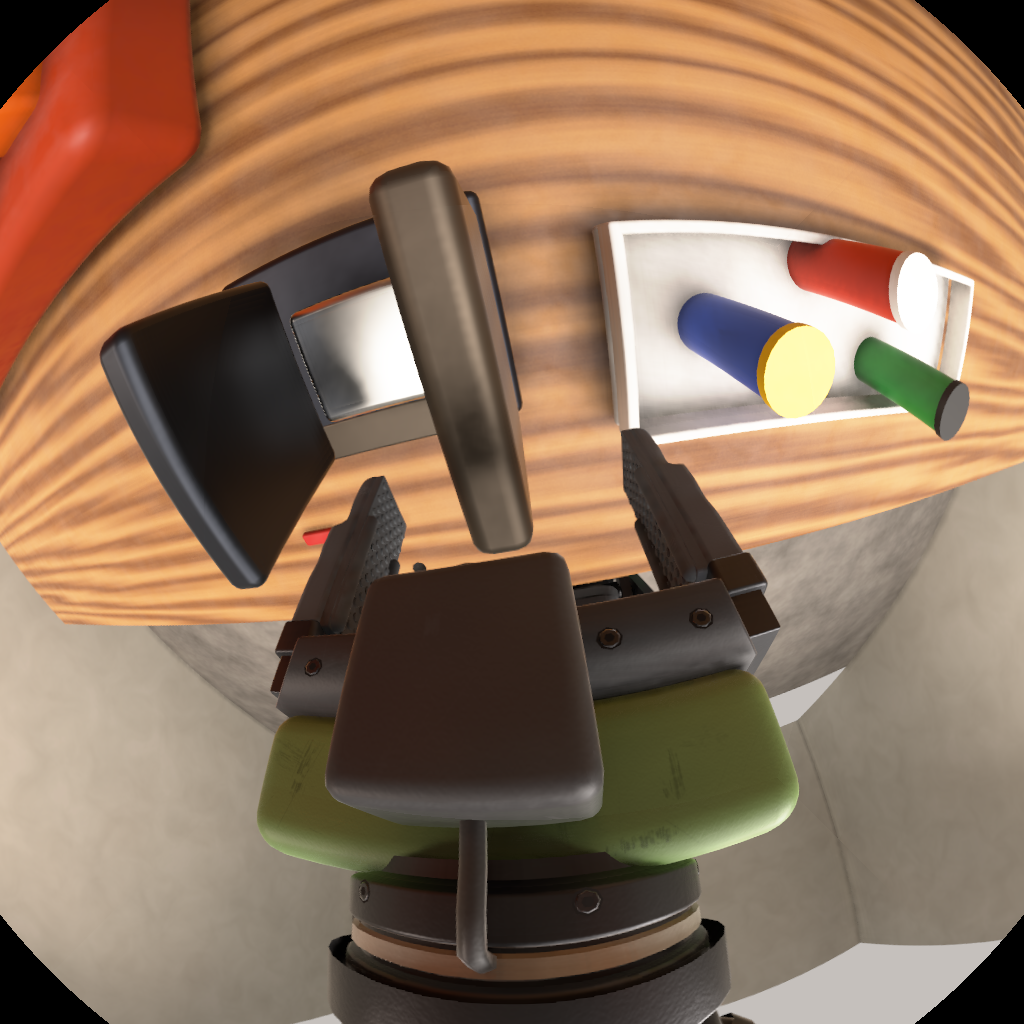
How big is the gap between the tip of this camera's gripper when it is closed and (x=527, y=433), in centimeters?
21.7

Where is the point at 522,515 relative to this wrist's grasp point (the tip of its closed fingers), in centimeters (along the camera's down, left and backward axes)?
(1.4, -0.6, 1.6)

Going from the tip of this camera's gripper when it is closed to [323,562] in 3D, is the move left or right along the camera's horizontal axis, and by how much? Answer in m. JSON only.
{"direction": "left", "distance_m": 0.058}

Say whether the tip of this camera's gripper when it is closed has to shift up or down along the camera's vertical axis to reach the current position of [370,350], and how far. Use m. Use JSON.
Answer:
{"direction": "up", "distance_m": 0.084}

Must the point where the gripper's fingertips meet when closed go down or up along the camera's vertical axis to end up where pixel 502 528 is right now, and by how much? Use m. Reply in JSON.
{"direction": "down", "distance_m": 0.019}

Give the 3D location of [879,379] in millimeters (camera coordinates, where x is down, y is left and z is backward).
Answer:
(-135, -376, -259)

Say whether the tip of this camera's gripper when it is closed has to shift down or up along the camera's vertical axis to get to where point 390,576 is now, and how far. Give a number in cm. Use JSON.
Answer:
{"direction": "down", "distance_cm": 2.3}

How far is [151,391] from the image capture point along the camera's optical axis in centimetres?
10.2

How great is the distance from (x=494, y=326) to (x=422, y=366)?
4.1 cm

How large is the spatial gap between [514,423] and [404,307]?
6.4 cm

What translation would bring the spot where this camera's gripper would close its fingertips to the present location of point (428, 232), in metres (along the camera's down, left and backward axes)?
(-0.059, 0.019, 0.076)

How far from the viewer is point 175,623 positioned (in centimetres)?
56.1

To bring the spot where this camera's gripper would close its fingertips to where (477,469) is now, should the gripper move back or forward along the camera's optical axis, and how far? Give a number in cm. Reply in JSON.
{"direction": "back", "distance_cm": 3.1}

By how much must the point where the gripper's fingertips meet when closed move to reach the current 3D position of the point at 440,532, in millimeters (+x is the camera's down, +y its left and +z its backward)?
(36, 78, -278)

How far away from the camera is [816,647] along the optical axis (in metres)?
2.38

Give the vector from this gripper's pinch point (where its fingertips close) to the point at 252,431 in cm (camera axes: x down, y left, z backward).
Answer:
(-2.9, 13.1, -1.0)

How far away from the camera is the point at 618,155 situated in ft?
0.69

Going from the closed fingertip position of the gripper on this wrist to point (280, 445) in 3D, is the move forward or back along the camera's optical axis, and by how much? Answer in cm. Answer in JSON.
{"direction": "forward", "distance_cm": 3.5}

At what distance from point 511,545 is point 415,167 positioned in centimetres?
12.9

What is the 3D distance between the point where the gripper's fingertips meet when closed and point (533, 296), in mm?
210
